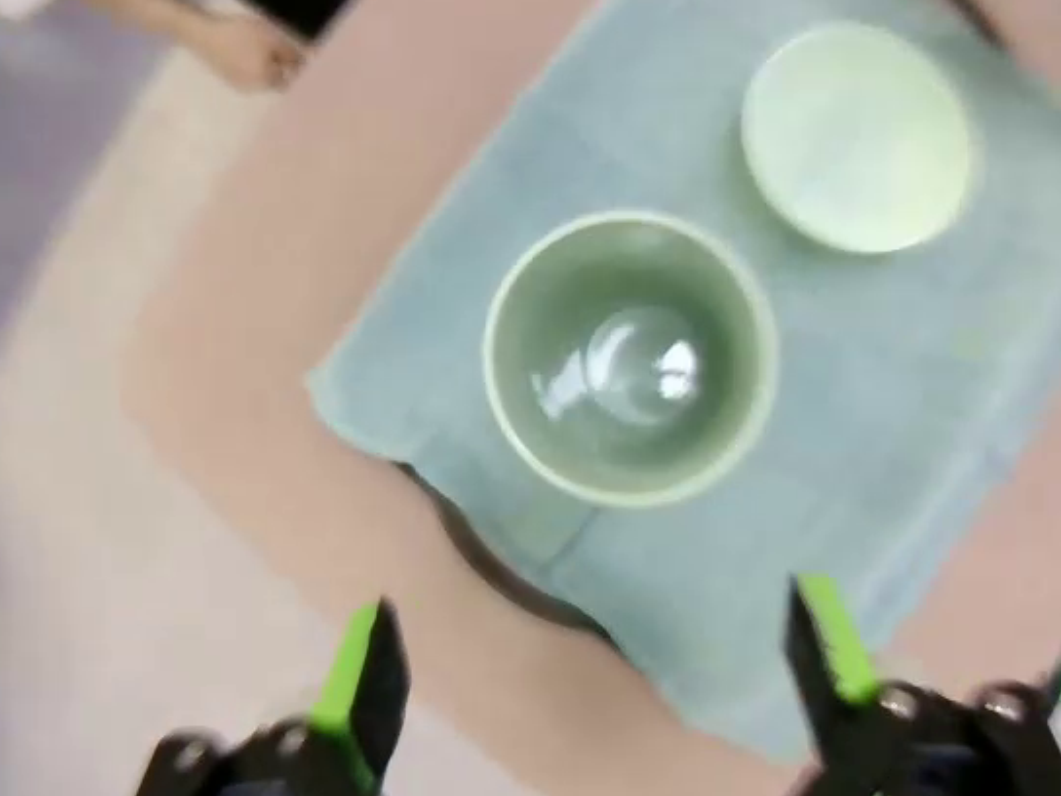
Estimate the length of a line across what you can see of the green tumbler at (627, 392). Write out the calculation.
Real size: about 8.7 cm
Endpoints: (627, 217), (627, 506)
Apparent size = 506 - 217 = 289 px
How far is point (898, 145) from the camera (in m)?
0.299
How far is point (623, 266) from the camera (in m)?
0.263
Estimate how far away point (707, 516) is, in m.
0.360
